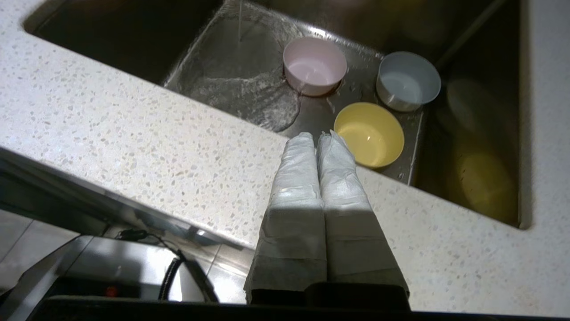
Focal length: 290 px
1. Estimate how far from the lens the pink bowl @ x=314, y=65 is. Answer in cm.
Roughly 51.0 cm from the viewpoint.
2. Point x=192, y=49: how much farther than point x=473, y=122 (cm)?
Roughly 15.3 cm.
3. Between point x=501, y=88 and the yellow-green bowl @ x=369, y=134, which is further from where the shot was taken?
The yellow-green bowl @ x=369, y=134 is further.
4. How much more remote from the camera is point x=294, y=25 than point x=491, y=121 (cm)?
Close to 22.1 cm.
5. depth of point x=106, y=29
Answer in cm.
34.6 cm from the camera.
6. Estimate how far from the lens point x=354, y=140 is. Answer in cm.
I'd say 45.2 cm.
